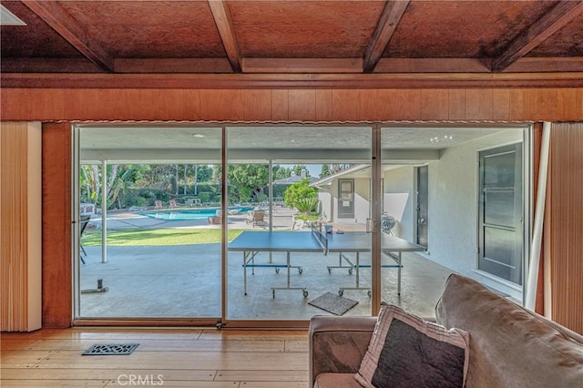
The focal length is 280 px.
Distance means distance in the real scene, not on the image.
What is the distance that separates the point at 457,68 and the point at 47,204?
13.7ft

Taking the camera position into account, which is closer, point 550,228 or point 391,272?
point 550,228

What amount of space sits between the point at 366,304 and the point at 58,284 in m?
3.33

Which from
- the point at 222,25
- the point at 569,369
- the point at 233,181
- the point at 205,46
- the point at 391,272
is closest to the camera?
the point at 569,369

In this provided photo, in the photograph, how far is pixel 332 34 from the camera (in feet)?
7.16

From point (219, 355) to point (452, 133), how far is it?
11.0 ft

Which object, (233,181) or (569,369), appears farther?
(233,181)

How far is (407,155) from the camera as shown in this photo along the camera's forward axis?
12.7 ft

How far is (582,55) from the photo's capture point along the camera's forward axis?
249cm

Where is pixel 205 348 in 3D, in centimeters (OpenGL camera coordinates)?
(-76, -136, -243)

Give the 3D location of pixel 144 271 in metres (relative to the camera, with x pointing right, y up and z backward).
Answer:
(-2.39, -1.26, -4.48)

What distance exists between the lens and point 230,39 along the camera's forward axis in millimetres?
2066

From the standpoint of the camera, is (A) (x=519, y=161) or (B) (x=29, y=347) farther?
(A) (x=519, y=161)

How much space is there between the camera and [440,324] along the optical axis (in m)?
1.47

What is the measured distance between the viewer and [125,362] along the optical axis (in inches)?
88.1

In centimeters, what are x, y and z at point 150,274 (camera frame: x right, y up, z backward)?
(-222, -127, -436)

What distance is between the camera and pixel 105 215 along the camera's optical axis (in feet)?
11.9

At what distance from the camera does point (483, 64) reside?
2.57m

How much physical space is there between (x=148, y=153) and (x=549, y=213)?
4533 millimetres

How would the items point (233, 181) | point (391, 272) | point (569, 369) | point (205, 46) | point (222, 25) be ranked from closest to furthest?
point (569, 369), point (222, 25), point (205, 46), point (233, 181), point (391, 272)

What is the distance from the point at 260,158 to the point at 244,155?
0.24m

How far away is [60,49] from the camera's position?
2432 mm

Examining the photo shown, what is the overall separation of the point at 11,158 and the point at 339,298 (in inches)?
149
